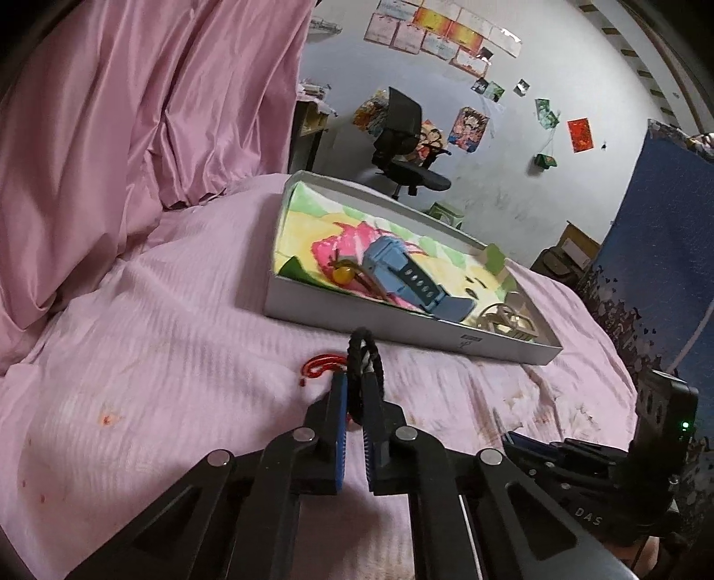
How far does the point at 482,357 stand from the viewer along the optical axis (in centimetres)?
24.0

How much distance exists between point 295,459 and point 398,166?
1.699 metres

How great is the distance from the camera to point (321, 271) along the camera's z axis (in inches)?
9.25

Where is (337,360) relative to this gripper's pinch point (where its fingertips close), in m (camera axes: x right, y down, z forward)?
(-0.008, -0.006, 0.027)

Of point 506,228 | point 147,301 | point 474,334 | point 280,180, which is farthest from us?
point 506,228

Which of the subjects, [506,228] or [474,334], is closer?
[474,334]

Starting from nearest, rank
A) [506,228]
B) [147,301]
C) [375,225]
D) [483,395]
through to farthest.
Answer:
1. [147,301]
2. [483,395]
3. [375,225]
4. [506,228]

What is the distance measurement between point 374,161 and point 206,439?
5.803 feet

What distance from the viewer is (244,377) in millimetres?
127

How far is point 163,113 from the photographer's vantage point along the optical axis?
1.409 feet

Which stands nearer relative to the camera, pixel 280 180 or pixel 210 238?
pixel 210 238

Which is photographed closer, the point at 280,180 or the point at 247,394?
the point at 247,394

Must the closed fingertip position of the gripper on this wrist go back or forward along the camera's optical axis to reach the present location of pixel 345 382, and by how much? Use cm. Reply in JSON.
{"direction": "back", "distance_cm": 2.1}

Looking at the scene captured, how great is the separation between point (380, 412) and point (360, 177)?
2134mm

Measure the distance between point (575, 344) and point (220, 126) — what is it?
3.270 ft

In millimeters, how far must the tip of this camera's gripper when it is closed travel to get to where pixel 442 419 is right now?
70

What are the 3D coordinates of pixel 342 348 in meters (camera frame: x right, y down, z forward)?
(-0.006, 0.024, 0.175)

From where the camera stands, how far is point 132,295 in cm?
14.0

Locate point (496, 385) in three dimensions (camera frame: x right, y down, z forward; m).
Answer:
(0.131, 0.068, 0.218)

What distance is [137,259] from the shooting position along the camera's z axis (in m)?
0.177

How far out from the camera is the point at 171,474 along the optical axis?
7.4cm

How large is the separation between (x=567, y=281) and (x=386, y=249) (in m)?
1.555

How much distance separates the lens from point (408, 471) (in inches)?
2.60

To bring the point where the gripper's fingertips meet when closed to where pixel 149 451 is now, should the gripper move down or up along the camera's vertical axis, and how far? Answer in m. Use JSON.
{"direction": "down", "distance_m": 0.022}

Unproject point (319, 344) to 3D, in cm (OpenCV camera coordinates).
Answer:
(-2.1, 2.1, 17.0)

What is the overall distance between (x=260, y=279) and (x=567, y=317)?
0.590 metres

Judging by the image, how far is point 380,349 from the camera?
0.189 metres
